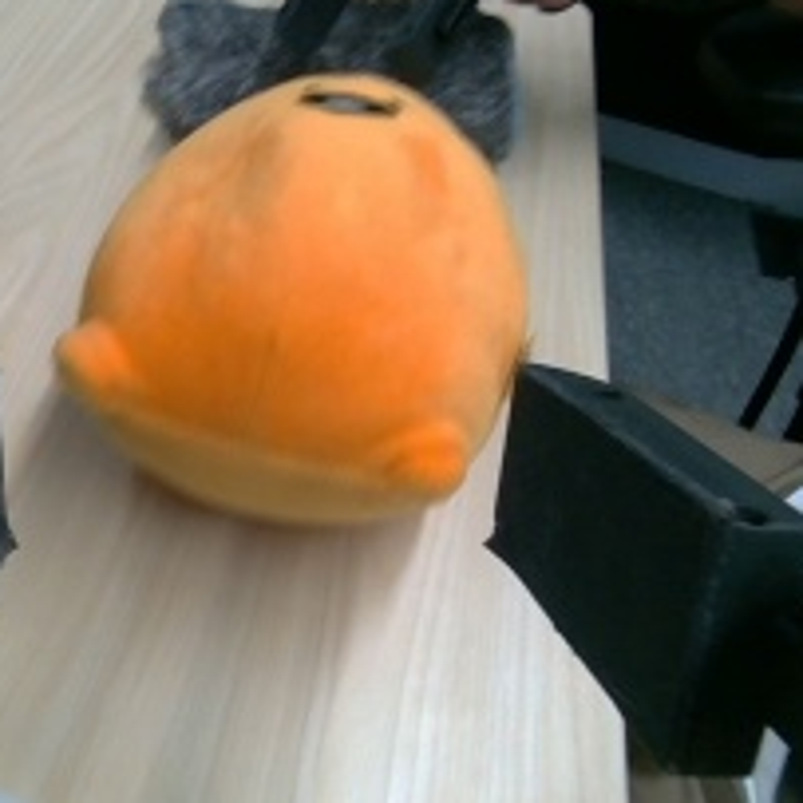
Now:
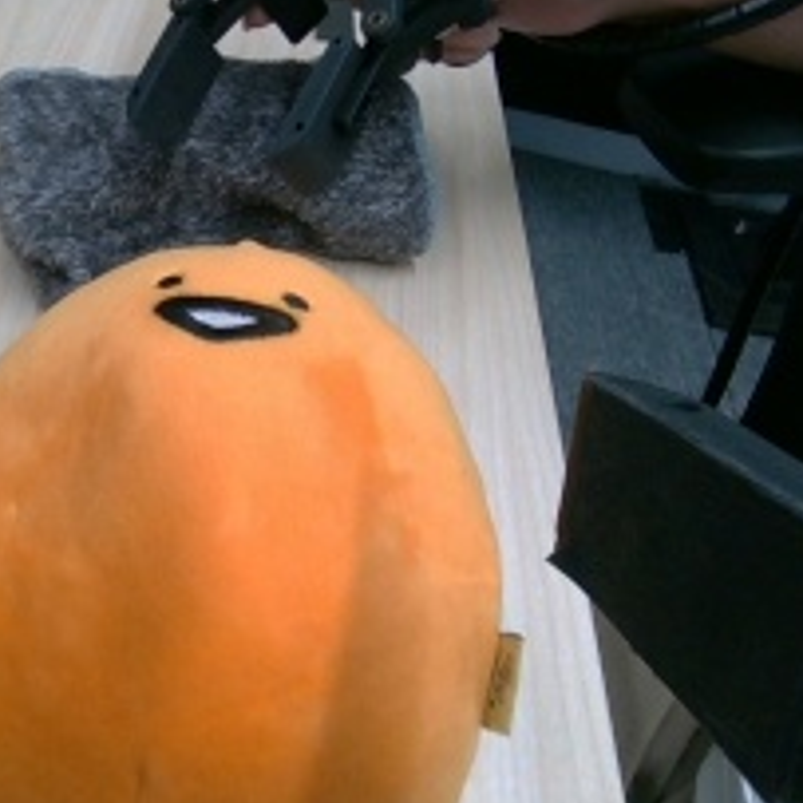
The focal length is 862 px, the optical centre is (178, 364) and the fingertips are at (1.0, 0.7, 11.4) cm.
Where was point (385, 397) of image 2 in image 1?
[454, 169]
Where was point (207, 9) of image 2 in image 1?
out of view
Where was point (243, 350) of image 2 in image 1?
[358, 121]
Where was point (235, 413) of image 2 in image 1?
[349, 151]
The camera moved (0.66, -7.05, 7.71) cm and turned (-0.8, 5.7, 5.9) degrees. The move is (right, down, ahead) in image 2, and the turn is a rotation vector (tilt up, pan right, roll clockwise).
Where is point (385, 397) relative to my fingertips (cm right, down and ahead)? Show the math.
Match in image 1: (454, 169)
Lens distortion: small
Corrected for the turn = (454, 169) rotated by (0.8, -5.7, -5.9) degrees = (342, 139)
Parallax in y = 139 - 397 = -258 px
Pixels from centre = 139 - 364 = -225 px
Depth = (focal length * move down - pixels from centre * move ahead) / parallax = (862 * (-7.05) - (-225) * 7.71) / (-258) = (-6077.1 - (-1734.75)) / (-258) = -4342.35 / (-258) = 16.8 cm
Right of the camera = (x - centre x) * depth / focal length = (385 - 178) * 16.8 / 862 = 4.0 cm
Down from the camera = (y - centre y) * depth / focal length = (397 - 364) * 16.8 / 862 = 0.6 cm
From the fingertips = (right, down, depth) - fingertips = (4.0, 0.6, 16.8) - (1.0, 0.7, 11.4) = (3.0, -0.1, 5.4) cm
Would the fingertips close on that exact spot? no
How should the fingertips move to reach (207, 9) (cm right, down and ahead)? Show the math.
Match in image 1: out of view, so can't triangulate
Depth by eye: about 27.8 cm
Right of the camera = (x - centre x) * depth / focal length = (207 - 178) * 27.8 / 862 = 0.9 cm
Down from the camera = (y - centre y) * depth / focal length = (9 - 364) * 27.8 / 862 = -11.4 cm
From the fingertips = (right, down, depth) - fingertips = (0.9, -11.4, 27.8) - (1.0, 0.7, 11.4) = (-0.1, -12.1, 16.4) cm
Would the fingertips close on that exact spot? no
